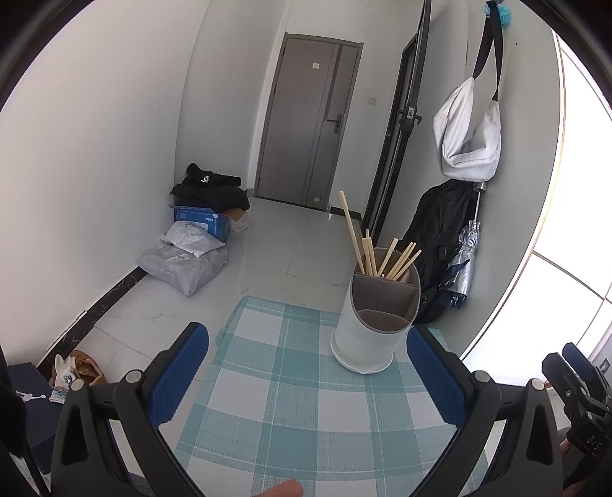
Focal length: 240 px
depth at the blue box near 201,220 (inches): 48
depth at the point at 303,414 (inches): 10
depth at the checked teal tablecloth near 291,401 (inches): 11
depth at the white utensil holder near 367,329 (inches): 12
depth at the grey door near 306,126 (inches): 85
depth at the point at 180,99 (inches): 35
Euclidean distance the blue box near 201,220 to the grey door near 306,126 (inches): 63
